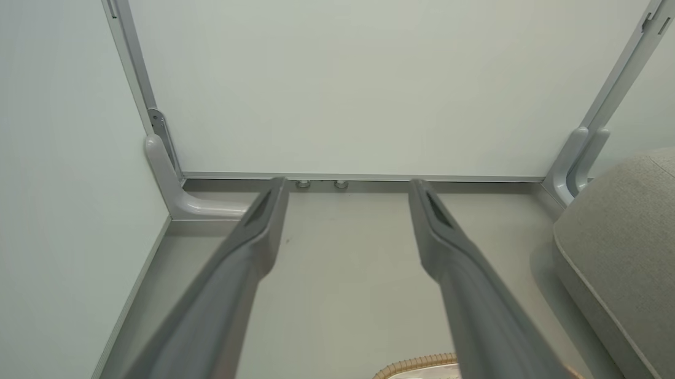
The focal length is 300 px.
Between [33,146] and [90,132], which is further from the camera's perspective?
[90,132]

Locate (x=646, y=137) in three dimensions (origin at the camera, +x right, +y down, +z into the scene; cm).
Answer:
(80.0, -13.2, 72.7)

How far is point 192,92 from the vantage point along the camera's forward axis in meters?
0.556

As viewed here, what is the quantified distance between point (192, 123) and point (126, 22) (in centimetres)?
20.2

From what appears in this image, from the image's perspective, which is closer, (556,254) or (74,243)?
(74,243)

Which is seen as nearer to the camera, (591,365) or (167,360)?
(167,360)

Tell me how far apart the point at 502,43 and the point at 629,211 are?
0.354 meters

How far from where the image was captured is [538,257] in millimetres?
677

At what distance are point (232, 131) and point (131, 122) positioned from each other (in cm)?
20.4

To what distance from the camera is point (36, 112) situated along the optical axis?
27.4cm

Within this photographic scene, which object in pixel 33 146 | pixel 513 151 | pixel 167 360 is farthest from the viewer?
pixel 513 151

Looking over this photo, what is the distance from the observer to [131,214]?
0.453m

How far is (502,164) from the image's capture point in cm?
74.6

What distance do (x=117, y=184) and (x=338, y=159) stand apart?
42.2 cm

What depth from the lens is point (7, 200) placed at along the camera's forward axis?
251 millimetres

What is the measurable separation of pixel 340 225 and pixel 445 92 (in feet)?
1.214

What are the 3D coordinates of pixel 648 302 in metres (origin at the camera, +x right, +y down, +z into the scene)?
(0.435, 0.160, 0.401)

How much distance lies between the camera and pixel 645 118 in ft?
2.251

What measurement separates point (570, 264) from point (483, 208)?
0.902 ft

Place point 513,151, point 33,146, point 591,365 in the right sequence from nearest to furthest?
point 33,146 < point 591,365 < point 513,151

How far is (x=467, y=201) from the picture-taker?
0.802 meters

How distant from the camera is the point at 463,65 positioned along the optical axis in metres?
0.568

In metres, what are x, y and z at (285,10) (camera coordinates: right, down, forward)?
(-0.086, -0.299, 0.478)
